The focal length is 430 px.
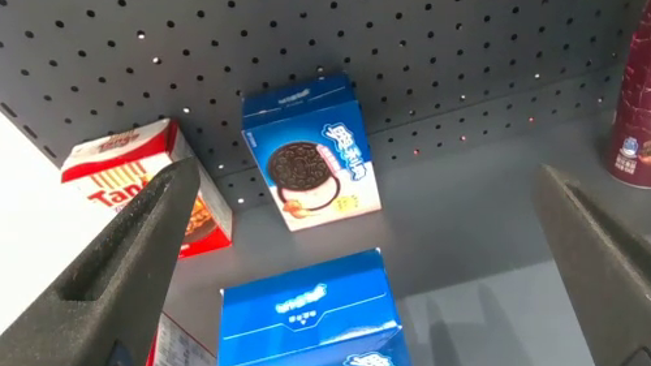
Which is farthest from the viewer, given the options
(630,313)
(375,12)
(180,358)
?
(375,12)

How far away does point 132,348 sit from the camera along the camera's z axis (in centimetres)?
8.2

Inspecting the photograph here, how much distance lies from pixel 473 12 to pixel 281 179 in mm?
223

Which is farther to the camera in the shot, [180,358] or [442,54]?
[442,54]

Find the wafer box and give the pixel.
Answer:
(136, 183)

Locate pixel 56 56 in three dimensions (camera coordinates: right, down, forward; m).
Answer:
(-0.216, -0.102, 0.346)

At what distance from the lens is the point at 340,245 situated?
424mm

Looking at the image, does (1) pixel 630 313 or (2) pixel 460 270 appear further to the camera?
(2) pixel 460 270

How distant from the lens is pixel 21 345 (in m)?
0.066

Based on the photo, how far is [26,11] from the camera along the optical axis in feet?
1.053

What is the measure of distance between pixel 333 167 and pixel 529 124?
0.226 meters

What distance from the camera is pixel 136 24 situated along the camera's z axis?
338 millimetres

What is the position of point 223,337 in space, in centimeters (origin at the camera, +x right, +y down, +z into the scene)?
(-5.3, 8.0, 21.8)

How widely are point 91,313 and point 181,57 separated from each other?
0.327 m

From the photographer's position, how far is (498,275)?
14.11 inches

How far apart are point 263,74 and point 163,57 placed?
8.4 cm

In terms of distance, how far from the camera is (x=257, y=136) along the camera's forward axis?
361 mm

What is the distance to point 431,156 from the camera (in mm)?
474
